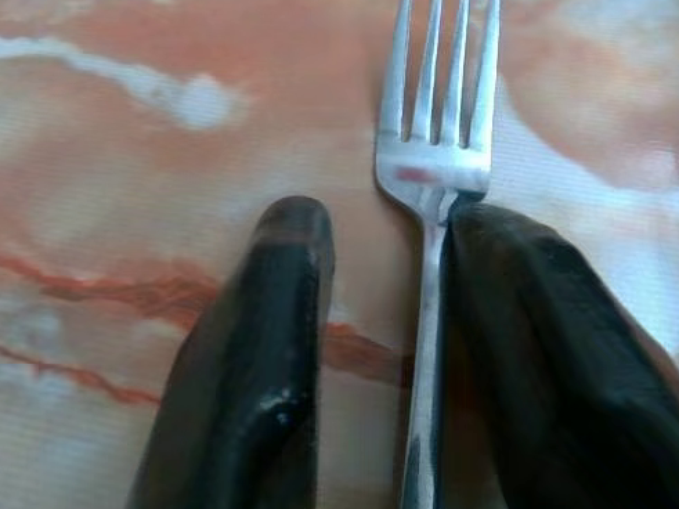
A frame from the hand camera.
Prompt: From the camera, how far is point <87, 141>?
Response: 4.4 inches.

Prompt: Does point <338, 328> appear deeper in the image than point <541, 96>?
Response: No.

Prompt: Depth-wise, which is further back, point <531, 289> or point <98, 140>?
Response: Point <98, 140>.

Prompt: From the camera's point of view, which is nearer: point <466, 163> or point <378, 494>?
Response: Point <378, 494>.

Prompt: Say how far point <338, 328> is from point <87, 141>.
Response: 2.6 inches.

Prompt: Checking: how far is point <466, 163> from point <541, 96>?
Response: 0.9 inches.

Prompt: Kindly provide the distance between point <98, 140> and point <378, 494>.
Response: 3.4 inches.

